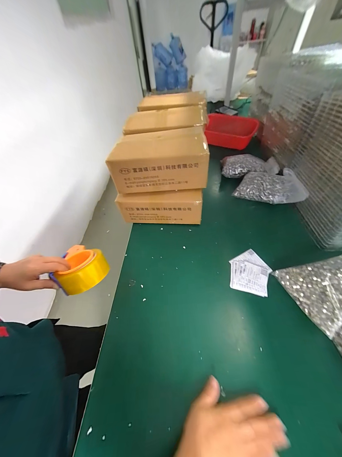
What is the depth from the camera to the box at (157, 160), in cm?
48.7
